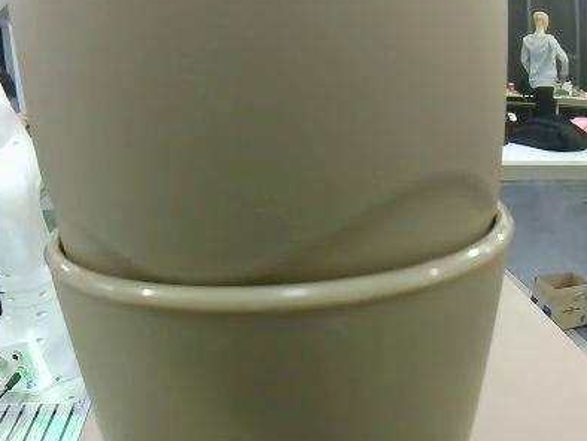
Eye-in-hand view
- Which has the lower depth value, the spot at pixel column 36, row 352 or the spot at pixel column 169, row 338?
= spot at pixel column 169, row 338
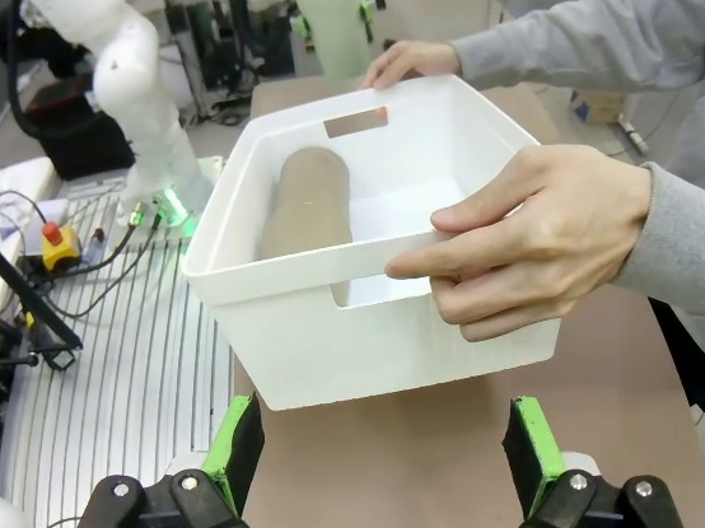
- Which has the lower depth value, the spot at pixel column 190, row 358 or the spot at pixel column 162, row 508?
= spot at pixel column 162, row 508
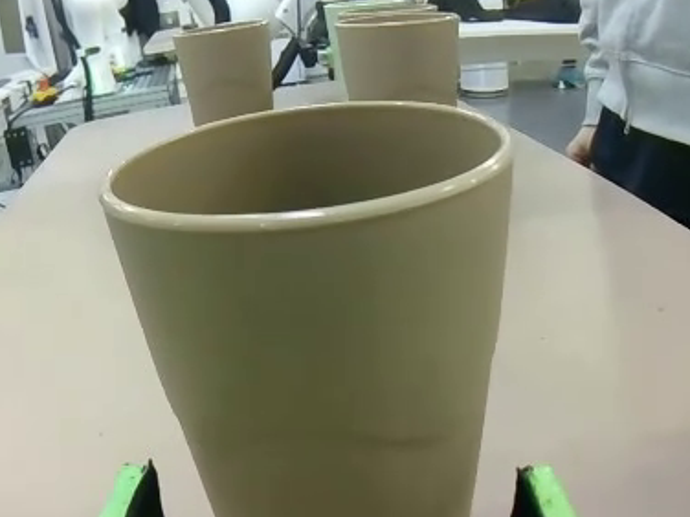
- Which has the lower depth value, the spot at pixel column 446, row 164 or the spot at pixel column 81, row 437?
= spot at pixel column 446, row 164
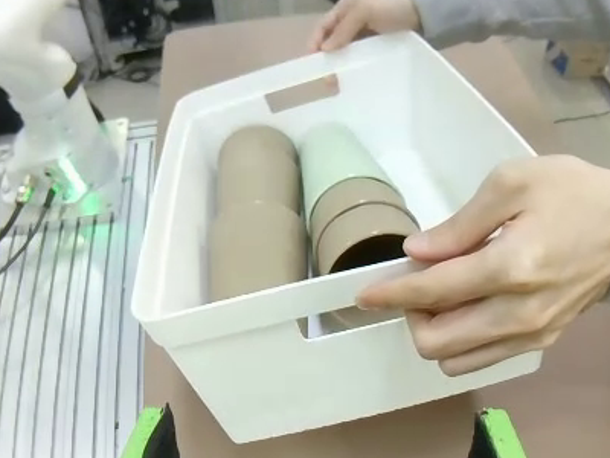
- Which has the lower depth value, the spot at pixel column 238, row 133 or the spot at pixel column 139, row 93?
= spot at pixel column 238, row 133
